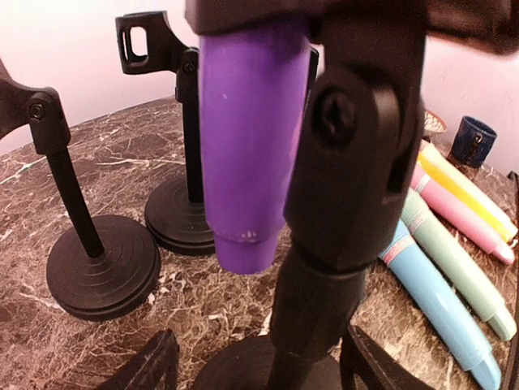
Which side border of the image, right or left, has more space between it and the small stand seen at (103, 264)?
Right.
Sliding the small stand seen at (103, 264) straight sideways out of the frame, which way is the longer trip, left or right?
Right.
